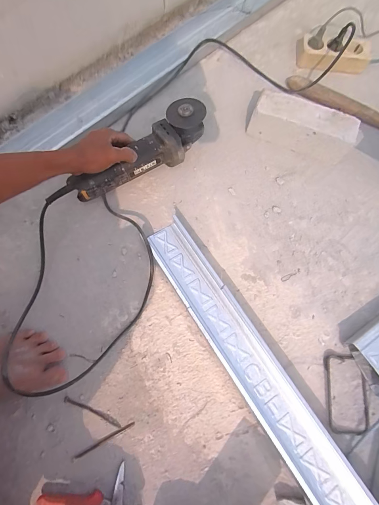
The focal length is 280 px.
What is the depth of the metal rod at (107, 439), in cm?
43.7
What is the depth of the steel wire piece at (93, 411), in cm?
45.0
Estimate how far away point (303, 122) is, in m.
0.538
